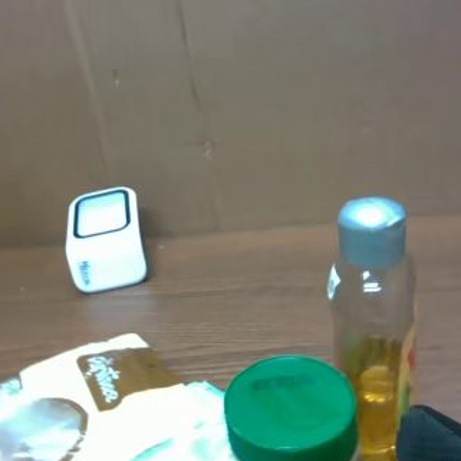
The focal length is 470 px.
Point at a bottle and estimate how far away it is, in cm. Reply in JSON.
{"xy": [374, 345], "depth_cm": 23.1}
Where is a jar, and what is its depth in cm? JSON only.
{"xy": [290, 417], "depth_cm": 21.9}
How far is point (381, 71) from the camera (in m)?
0.508
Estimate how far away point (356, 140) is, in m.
0.549
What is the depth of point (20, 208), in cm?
74.0
